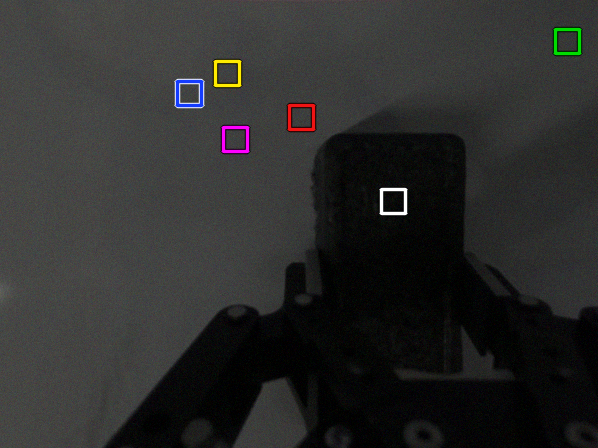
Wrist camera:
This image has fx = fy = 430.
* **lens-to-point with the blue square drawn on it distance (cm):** 18.5
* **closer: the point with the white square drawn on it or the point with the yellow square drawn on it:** point with the white square drawn on it
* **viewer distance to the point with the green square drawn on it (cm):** 17.6
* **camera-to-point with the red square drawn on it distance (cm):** 18.3
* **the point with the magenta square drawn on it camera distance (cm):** 19.0
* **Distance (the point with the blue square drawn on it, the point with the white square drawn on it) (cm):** 10.1
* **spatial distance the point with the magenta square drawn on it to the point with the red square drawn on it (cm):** 3.1
